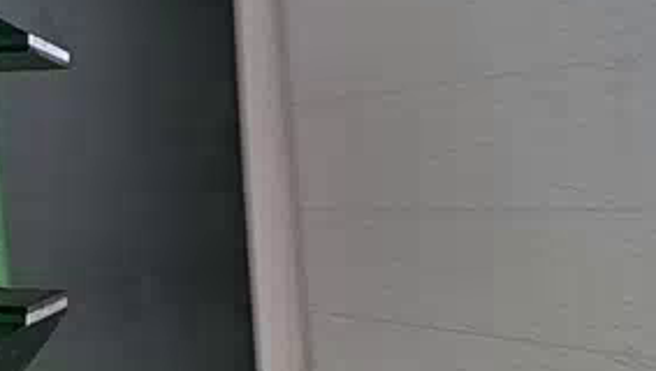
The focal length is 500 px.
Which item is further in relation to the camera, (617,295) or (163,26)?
(617,295)

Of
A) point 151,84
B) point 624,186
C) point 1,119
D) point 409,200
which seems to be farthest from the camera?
point 409,200

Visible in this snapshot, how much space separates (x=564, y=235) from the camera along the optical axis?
1101 millimetres

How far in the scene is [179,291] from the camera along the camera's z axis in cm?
101.5

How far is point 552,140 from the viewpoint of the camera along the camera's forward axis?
3.580 feet

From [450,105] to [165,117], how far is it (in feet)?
2.12

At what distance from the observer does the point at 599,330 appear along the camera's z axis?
3.577 feet

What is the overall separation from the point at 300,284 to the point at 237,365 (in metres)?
0.34

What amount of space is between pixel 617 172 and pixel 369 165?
1.757ft

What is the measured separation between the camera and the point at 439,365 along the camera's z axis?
1.28 m

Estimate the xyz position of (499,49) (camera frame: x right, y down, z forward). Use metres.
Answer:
(0.370, -0.296, 1.121)

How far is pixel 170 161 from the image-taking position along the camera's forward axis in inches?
38.98

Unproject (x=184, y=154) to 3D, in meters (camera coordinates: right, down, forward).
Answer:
(-0.301, -0.066, 1.022)

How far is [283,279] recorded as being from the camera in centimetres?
138.5

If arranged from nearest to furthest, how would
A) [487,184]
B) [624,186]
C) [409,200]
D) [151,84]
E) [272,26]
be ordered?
[151,84], [624,186], [487,184], [409,200], [272,26]

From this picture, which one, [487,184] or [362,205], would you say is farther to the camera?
[362,205]

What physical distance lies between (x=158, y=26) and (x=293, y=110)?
0.52 m

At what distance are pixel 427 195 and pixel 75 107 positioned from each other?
80.9cm

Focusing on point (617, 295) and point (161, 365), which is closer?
point (161, 365)

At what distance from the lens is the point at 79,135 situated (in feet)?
2.69

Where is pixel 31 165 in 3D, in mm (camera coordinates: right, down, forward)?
(-469, -31, 746)

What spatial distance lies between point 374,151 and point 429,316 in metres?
0.43

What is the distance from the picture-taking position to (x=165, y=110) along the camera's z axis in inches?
38.45
